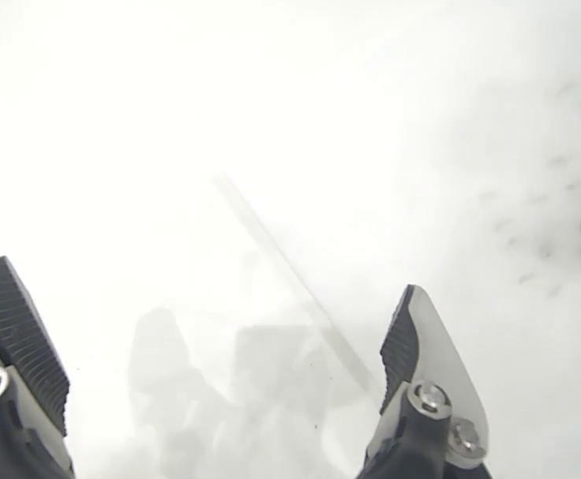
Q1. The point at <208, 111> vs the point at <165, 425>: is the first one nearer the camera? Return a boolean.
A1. false

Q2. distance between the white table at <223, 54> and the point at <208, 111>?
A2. about 3.6 centimetres

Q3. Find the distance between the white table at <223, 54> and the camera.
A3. about 21.5 centimetres

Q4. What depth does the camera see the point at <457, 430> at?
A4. about 8.3 centimetres

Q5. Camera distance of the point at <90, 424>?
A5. about 16.4 centimetres

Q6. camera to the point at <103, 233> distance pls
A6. about 18.9 centimetres

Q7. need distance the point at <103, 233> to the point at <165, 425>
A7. about 10.3 centimetres

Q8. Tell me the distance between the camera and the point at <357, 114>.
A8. about 20.3 centimetres

